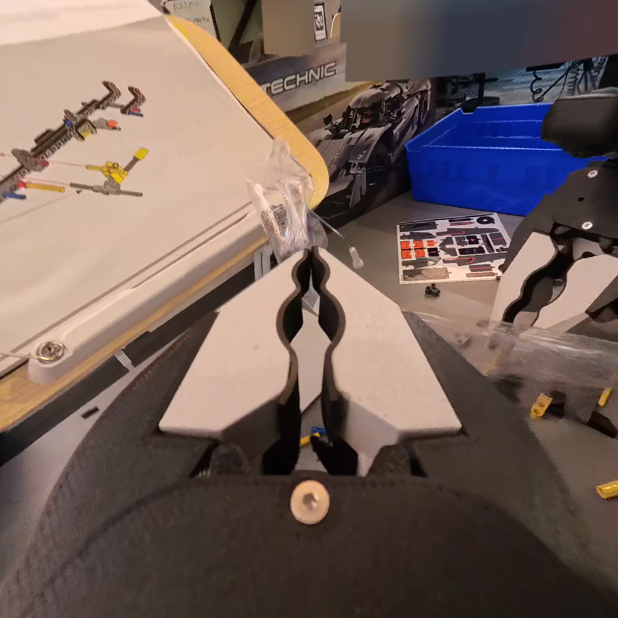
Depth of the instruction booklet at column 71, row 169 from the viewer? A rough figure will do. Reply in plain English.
The instruction booklet at column 71, row 169 is at a depth of 20 cm.

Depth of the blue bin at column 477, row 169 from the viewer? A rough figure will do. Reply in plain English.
The blue bin at column 477, row 169 is at a depth of 45 cm.

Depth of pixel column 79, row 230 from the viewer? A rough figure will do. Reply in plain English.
Pixel column 79, row 230 is at a depth of 19 cm.

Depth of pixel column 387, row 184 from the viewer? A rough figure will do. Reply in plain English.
Pixel column 387, row 184 is at a depth of 56 cm.

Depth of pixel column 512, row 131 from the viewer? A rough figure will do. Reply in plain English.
Pixel column 512, row 131 is at a depth of 55 cm.

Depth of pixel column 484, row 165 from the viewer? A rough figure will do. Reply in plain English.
Pixel column 484, row 165 is at a depth of 43 cm.

